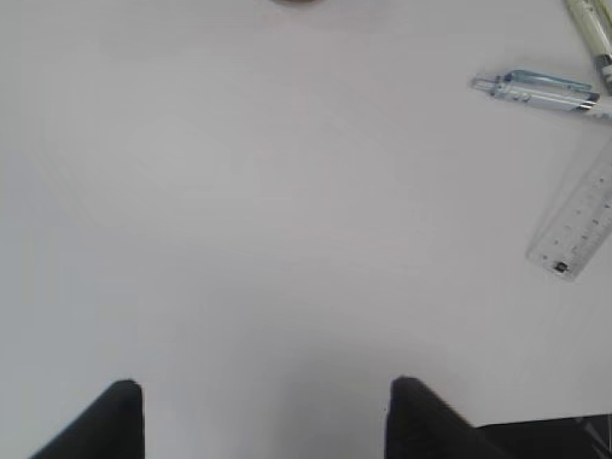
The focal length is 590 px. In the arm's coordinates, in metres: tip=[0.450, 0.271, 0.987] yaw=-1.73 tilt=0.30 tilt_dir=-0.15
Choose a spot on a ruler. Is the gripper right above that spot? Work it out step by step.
Ruler: at (606, 193)
Spot straight below the gripper: (261, 293)
Gap right in the picture ≈ 0.189 m
Gap up in the picture ≈ 0.058 m
Picture right, in the arm's axes = (cos(yaw), sin(yaw)) = (cos(-1.73), sin(-1.73)) = (-0.159, -0.987)
Picture up, in the arm's axes = (-sin(yaw), cos(yaw)) = (0.987, -0.159)
Move = gap right * picture right + gap up * picture up = 0.189 * (-0.159, -0.987) + 0.058 * (0.987, -0.159) = (0.027, -0.196) m
Goal = tip + move = (0.450, 0.271) + (0.027, -0.196) = (0.477, 0.075) m
Distance to move = sqrt(0.027^2 + (-0.196)^2) = 0.198 m
Lined up (within 0.02 m)? 0.198 >= 0.02, so no
